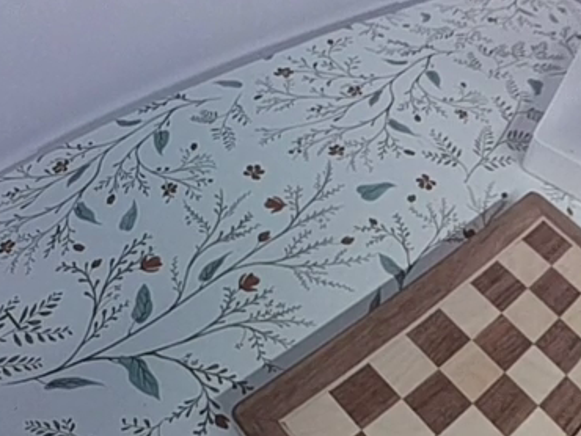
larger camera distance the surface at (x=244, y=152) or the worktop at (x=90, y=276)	The surface at (x=244, y=152).
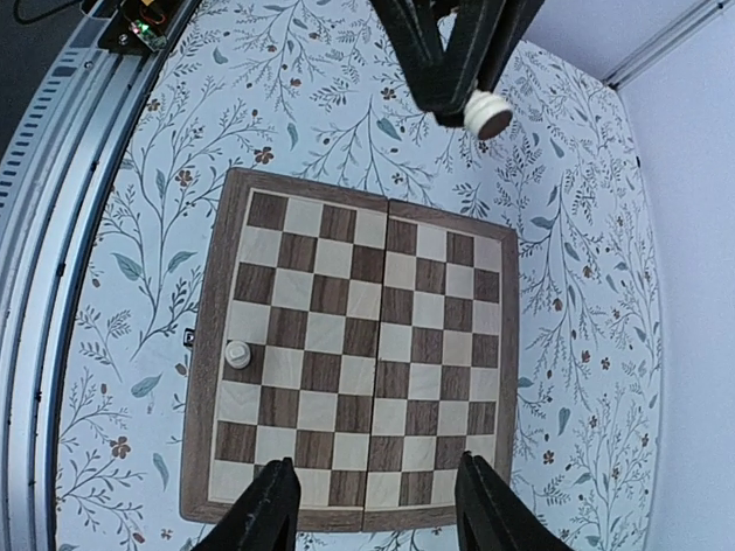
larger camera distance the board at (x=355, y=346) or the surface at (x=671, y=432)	The surface at (x=671, y=432).
